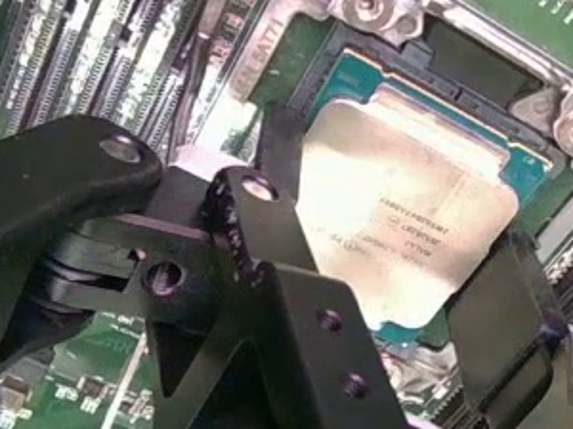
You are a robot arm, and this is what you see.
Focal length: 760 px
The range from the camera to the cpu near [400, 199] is 0.142 m.
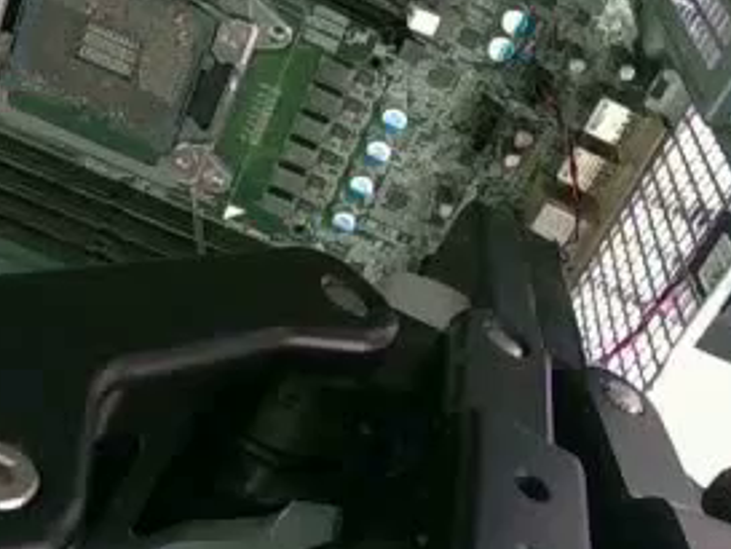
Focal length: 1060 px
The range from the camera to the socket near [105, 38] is 0.347 m.
